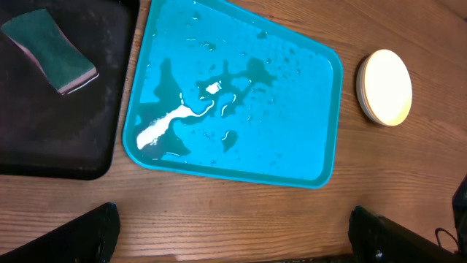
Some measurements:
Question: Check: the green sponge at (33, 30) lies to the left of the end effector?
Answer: yes

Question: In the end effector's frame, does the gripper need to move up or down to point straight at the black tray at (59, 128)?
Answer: In the end effector's frame, the vertical direction toward the black tray at (59, 128) is down.

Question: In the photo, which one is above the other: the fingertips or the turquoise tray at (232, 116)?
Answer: The turquoise tray at (232, 116) appears above the fingertips in the photo.

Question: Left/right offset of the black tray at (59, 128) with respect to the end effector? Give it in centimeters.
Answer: 23.5 cm left, roughly.

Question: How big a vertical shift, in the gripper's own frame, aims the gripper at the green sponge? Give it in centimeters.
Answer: Roughly 5.7 cm up.

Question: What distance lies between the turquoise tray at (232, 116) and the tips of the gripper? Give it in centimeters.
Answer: Distance is 33.3 cm.

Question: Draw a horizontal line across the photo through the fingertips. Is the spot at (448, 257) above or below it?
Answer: The spot at (448, 257) appears below the fingertips in the photo.

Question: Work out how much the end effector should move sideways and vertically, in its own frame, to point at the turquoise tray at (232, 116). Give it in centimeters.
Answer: To line the gripper up with the turquoise tray at (232, 116) in its own frame, it should move 0.4 cm left and 8.9 cm down.

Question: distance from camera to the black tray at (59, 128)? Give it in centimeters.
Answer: The black tray at (59, 128) sits about 31.5 cm away.

